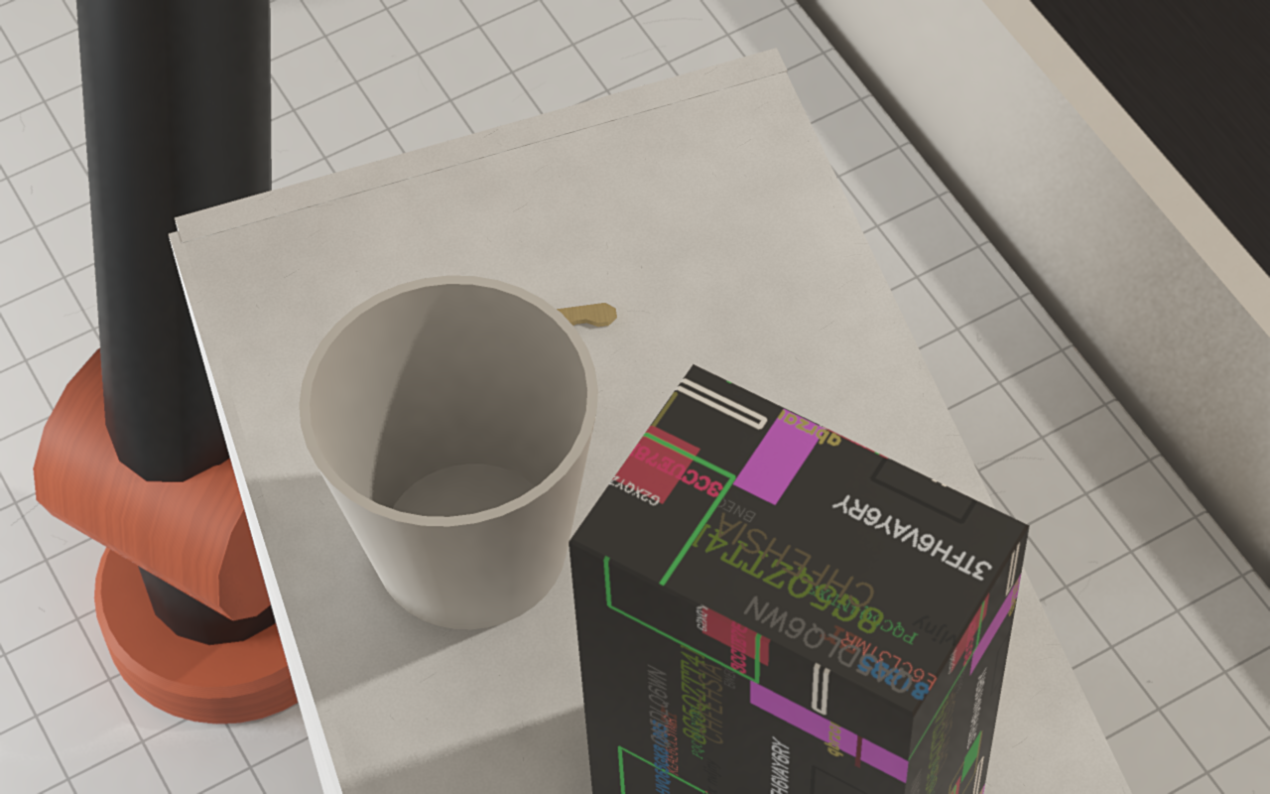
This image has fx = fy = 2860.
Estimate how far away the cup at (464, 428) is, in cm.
86.9
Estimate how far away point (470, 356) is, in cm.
84.7
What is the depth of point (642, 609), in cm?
69.0
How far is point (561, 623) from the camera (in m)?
0.856
